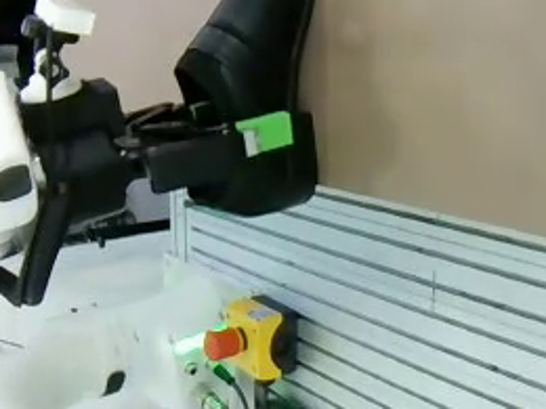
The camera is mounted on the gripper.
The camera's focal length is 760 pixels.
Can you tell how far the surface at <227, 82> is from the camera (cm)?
about 54.7cm
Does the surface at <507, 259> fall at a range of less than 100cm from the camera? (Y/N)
Y
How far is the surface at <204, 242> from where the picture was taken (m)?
about 1.055m
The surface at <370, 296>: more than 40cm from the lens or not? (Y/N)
Y
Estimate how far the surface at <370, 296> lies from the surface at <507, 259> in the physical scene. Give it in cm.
about 19.3cm
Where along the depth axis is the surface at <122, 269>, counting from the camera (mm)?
about 1309mm
